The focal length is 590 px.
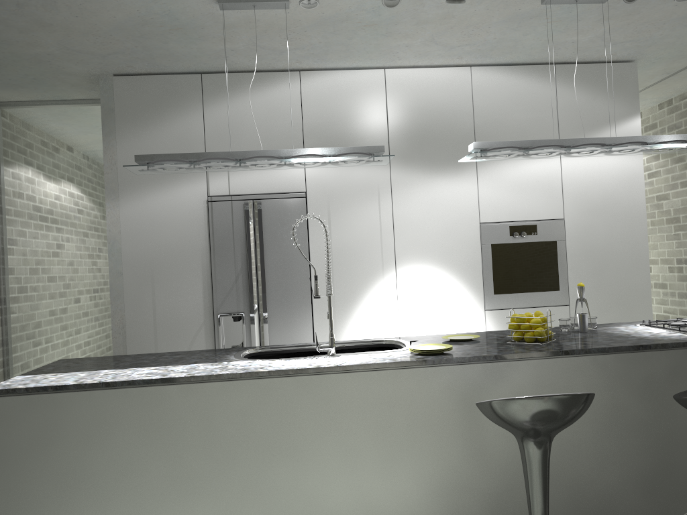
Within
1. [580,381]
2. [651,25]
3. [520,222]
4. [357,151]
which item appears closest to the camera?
[580,381]

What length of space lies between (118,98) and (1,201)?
4.93 ft

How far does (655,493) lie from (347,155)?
7.74 ft

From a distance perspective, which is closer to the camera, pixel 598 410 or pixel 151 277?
pixel 598 410

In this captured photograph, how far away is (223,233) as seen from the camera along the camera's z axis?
455cm

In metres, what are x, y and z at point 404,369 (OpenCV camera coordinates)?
(0.28, 0.52, 2.77)

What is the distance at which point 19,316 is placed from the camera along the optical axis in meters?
5.07

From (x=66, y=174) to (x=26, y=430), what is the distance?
10.1ft

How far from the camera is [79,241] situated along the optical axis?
5.13 m

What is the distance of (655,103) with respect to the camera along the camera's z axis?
21.0ft

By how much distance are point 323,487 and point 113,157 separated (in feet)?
10.00

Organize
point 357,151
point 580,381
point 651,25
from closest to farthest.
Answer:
point 580,381
point 357,151
point 651,25

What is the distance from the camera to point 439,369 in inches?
110

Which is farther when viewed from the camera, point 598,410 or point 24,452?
point 598,410

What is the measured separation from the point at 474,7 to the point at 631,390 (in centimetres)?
242

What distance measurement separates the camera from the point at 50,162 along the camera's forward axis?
5118mm

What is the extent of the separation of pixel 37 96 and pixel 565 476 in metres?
4.87

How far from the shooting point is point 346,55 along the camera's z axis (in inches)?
174

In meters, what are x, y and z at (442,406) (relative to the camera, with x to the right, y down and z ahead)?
(0.46, 0.70, 2.78)

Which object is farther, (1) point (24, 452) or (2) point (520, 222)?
(2) point (520, 222)

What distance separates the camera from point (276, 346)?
11.6ft

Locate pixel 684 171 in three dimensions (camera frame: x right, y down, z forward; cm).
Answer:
(346, -88, 604)

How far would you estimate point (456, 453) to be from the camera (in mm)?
2784
